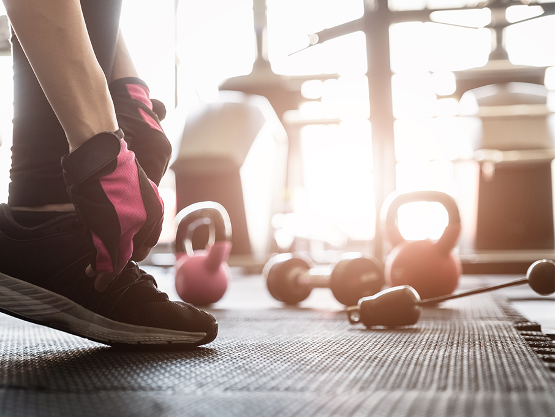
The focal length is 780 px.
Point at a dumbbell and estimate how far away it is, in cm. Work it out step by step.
Pixel: (340, 279)
Edges: (265, 278), (383, 276)
Size in pixels = √((383 − 265)² + (278 − 276)²) = 118 px
Actual size ≈ 20.6 cm
Distance from the camera = focal length × actual size / size in pixels = 780 × 20.6 / 118 = 136.2 cm
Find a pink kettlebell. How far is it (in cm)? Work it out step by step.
Pixel: (206, 262)
Edges: (200, 305), (205, 202)
Size in pixels = √((205 − 200)² + (305 − 202)²) = 103 px
Actual size ≈ 19.3 cm
Distance from the camera = focal length × actual size / size in pixels = 780 × 19.3 / 103 = 146.2 cm
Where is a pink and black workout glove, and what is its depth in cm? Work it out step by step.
Pixel: (113, 199)
Edges: (93, 136), (139, 259)
Size in pixels = √((139 − 93)² + (259 − 136)²) = 131 px
Actual size ≈ 13.3 cm
Distance from the camera = focal length × actual size / size in pixels = 780 × 13.3 / 131 = 79.2 cm
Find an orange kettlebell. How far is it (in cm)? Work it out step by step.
Pixel: (425, 253)
Edges: (411, 192), (431, 297)
Size in pixels = √((431 − 411)² + (297 − 192)²) = 107 px
Actual size ≈ 18.5 cm
Distance from the camera = focal length × actual size / size in pixels = 780 × 18.5 / 107 = 134.9 cm
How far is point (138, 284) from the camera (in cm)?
88.2
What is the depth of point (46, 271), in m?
0.858
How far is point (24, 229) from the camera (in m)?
0.866
